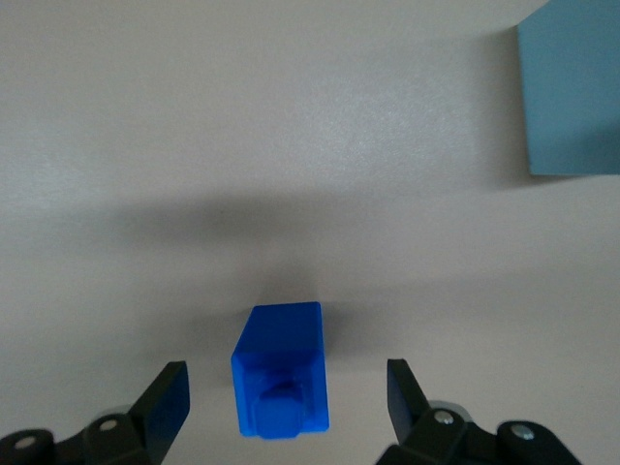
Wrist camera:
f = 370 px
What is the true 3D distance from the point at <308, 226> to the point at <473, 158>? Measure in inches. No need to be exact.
4 inches.

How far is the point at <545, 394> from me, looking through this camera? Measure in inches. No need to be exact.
10 inches.

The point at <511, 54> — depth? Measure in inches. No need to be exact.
9 inches.

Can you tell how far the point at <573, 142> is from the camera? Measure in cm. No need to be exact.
19 centimetres.

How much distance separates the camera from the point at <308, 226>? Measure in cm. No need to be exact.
24 centimetres.

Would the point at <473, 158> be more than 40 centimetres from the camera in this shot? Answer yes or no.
No.

